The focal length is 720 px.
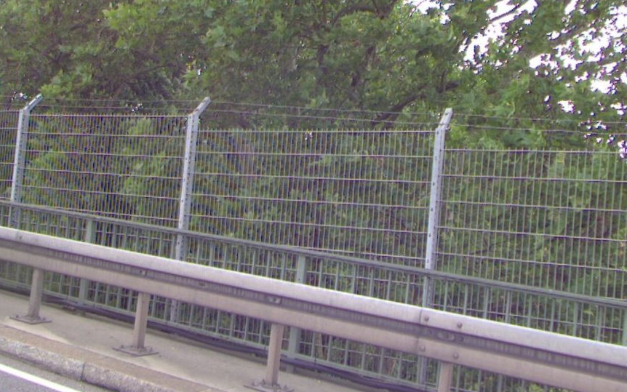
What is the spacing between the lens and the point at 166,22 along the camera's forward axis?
345 inches

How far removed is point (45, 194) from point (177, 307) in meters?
5.73

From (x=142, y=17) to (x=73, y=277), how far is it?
3432 mm

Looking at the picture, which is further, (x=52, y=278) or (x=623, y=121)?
(x=623, y=121)

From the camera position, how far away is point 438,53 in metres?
7.19

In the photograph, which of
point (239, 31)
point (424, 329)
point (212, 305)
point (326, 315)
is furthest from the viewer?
point (239, 31)

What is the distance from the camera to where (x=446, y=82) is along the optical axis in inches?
343

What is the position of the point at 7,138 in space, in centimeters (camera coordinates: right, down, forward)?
(-841, -151, 1921)

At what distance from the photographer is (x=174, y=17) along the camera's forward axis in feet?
24.2

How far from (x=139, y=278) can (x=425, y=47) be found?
11.4 feet

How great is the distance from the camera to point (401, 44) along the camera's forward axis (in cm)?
701

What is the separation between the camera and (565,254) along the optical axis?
6574 mm

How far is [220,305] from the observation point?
548 cm

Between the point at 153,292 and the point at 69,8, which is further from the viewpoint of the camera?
the point at 69,8

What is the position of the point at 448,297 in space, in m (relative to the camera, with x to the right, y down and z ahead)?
(1.23, 0.89, 6.66)

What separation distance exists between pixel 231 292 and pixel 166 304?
4.11 ft

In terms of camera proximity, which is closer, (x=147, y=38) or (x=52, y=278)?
(x=52, y=278)

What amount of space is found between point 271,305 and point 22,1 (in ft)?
33.2

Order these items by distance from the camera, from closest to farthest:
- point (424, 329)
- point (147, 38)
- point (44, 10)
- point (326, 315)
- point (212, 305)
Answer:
point (424, 329)
point (326, 315)
point (212, 305)
point (147, 38)
point (44, 10)

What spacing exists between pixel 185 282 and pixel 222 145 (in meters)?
7.01

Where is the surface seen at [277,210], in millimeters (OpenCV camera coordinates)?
(-408, 158, 7986)

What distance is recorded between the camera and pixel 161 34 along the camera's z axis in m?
9.22

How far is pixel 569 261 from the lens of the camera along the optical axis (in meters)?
6.23
